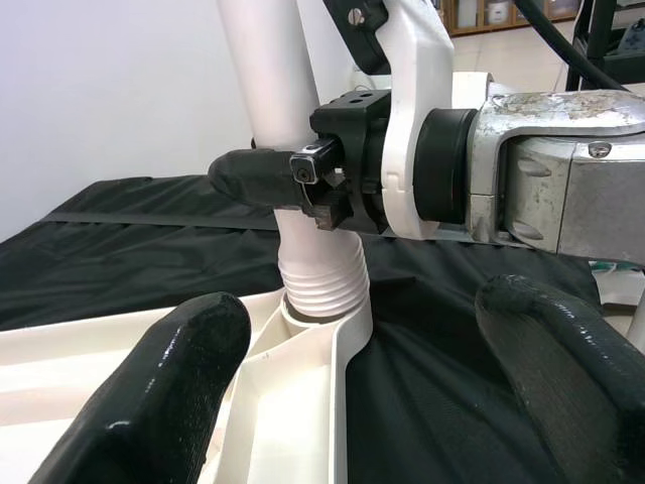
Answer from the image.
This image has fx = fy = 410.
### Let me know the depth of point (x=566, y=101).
13.6 cm

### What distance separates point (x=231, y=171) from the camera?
20.5 cm

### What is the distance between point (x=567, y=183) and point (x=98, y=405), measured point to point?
13.6 cm

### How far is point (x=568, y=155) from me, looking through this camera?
12.5 cm

